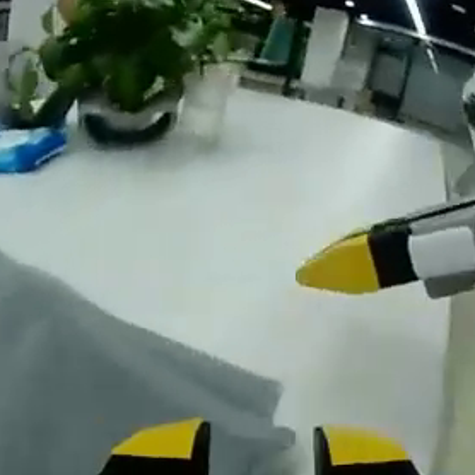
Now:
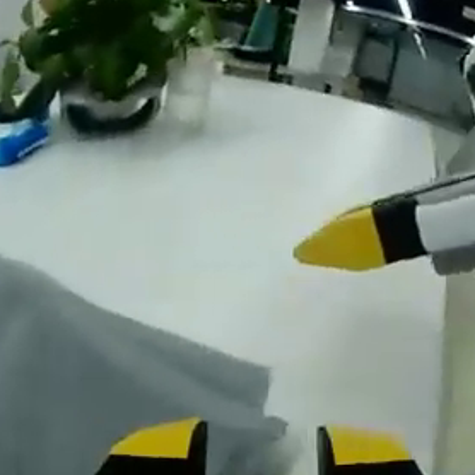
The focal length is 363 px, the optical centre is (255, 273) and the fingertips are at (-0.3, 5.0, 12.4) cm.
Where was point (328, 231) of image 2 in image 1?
[328, 255]
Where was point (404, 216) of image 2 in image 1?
[398, 243]
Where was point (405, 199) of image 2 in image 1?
[400, 226]
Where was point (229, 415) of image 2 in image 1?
[239, 425]
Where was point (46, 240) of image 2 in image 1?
[63, 248]
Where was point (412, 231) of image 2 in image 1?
[405, 258]
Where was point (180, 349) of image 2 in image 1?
[192, 360]
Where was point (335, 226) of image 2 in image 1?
[334, 251]
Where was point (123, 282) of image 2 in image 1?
[138, 293]
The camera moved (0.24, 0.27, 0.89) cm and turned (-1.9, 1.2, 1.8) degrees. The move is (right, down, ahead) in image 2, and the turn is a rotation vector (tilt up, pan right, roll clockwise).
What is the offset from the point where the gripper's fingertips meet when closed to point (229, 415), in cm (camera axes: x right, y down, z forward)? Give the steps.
Match in image 1: (239, 425)
Lens distortion: too large to triangulate
Depth by eye ≈ 16.6 cm
Right of the camera ≈ -1.3 cm
Down from the camera ≈ 6.9 cm
Offset = (right, down, depth) - fingertips = (-1.3, 6.9, 16.6) - (-0.3, 5.0, 12.4) = (-1.0, 1.9, 4.2) cm
Would closing now pinch that exact spot? no
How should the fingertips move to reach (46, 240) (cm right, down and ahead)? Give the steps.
Match in image 1: (63, 248)
Lens distortion: too large to triangulate
Depth by eye ≈ 26.4 cm
Right of the camera ≈ -17.2 cm
Down from the camera ≈ -2.8 cm
Offset = (right, down, depth) - fingertips = (-17.2, -2.8, 26.4) - (-0.3, 5.0, 12.4) = (-16.9, -7.8, 14.0) cm
Would closing now pinch that exact spot? no
